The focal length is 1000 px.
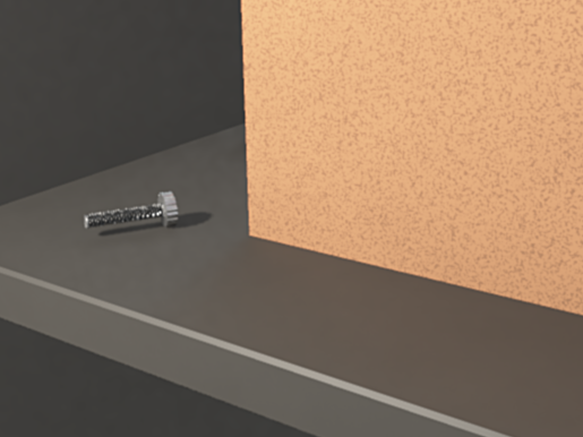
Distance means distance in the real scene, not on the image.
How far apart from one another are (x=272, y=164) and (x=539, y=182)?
0.147m

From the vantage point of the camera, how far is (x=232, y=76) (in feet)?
3.398

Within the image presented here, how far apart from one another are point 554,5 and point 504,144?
66 millimetres

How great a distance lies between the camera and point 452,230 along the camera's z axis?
0.470m

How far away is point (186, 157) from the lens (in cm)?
68.5

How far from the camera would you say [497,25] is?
0.426 metres

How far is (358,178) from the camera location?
493mm

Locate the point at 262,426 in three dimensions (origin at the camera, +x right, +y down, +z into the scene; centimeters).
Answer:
(-3.5, 25.0, 120.8)

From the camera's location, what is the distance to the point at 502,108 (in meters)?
0.437

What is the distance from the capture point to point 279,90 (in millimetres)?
505

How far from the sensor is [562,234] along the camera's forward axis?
17.24 inches

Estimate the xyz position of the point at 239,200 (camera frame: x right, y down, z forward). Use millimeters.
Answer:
(-31, -11, 599)

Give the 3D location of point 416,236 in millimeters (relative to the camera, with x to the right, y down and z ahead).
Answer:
(61, 9, 483)

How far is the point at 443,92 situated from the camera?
1.480 feet
